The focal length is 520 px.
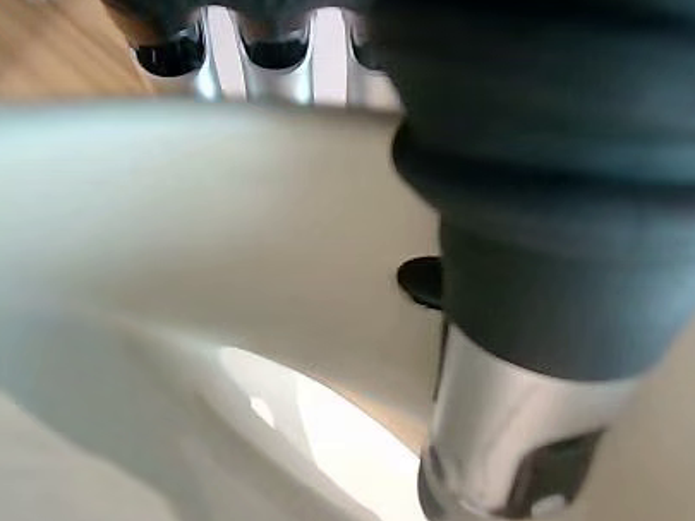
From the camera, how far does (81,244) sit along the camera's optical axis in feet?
0.348

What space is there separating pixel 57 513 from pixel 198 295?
0.085 metres

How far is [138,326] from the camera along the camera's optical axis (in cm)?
10.6

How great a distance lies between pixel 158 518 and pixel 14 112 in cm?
10.8

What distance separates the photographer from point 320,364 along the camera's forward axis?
10.0 cm

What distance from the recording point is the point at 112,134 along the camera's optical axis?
4.13 inches

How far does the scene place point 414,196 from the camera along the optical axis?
73 mm

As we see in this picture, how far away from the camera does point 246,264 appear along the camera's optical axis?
0.095 m

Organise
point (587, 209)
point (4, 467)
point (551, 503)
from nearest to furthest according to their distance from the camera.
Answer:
point (587, 209) → point (551, 503) → point (4, 467)

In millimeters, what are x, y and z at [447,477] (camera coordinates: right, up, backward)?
(18, -39, -92)

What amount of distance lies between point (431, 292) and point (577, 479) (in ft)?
0.142

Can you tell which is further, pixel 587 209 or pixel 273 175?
pixel 273 175

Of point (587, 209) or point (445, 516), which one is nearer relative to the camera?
point (587, 209)

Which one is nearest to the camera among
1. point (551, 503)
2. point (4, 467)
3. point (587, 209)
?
point (587, 209)

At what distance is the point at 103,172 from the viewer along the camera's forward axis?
0.106 metres

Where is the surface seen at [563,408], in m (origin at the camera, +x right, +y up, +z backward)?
(0.026, -0.018, -0.064)

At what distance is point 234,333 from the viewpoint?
10.5 centimetres

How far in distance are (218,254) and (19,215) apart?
5.3 centimetres

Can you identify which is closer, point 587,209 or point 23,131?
point 587,209

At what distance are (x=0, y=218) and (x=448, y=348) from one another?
0.338 ft

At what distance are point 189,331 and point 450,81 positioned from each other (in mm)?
76

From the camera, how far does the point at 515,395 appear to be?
0.221 feet

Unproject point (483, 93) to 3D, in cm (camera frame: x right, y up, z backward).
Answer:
(1.2, 1.5, -4.9)
